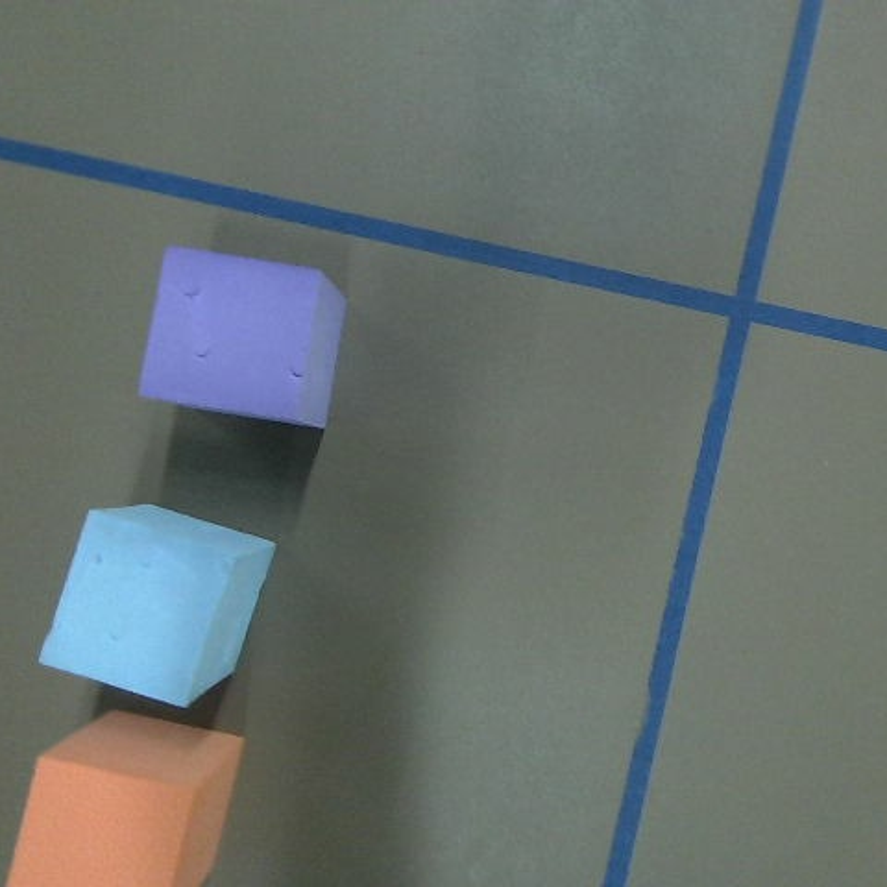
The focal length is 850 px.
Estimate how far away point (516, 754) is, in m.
0.387
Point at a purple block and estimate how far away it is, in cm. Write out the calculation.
Pixel: (244, 337)
Opposite edges: (231, 413), (256, 261)
Apparent size = √((256 − 231)² + (413 − 261)²) = 154 px
Physical size ≈ 5.9 cm
Distance = focal length × physical size ÷ apparent size = 850 × 5.9 ÷ 154 = 32.6 cm
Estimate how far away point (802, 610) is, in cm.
39.3
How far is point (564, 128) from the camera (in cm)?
39.6
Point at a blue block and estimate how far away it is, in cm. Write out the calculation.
Pixel: (161, 583)
Opposite edges: (130, 690), (184, 516)
Apparent size = √((184 − 130)² + (690 − 516)²) = 182 px
Physical size ≈ 7.3 cm
Distance = focal length × physical size ÷ apparent size = 850 × 7.3 ÷ 182 = 34.1 cm
